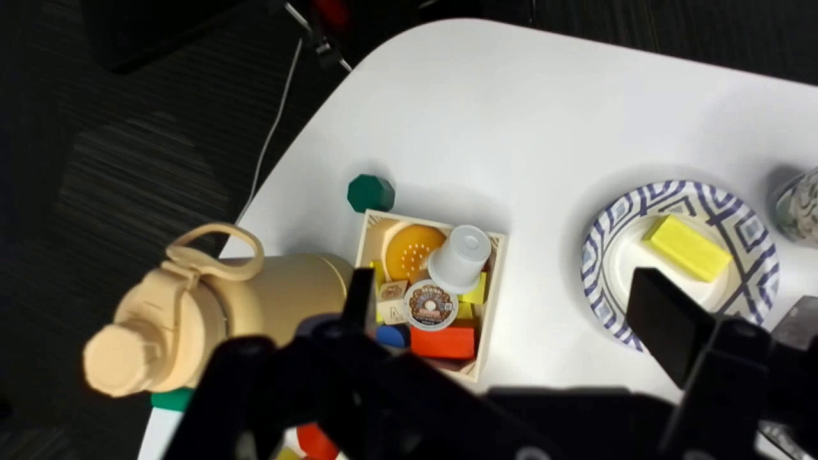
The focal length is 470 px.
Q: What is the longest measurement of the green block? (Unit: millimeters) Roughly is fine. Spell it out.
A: Forty-eight millimetres.
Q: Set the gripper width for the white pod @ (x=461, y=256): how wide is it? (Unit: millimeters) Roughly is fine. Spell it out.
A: Forty millimetres.
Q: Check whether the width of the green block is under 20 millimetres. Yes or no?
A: No.
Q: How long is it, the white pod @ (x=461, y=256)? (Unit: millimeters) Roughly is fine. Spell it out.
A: Sixty-one millimetres.
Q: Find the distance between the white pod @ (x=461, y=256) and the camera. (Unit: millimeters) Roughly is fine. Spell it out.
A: Three hundred ninety-two millimetres.
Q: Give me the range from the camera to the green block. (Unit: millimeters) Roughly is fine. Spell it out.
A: Four hundred forty-nine millimetres.
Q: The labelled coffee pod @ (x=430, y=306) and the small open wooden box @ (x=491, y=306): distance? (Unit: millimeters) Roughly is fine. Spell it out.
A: Fifty-six millimetres.
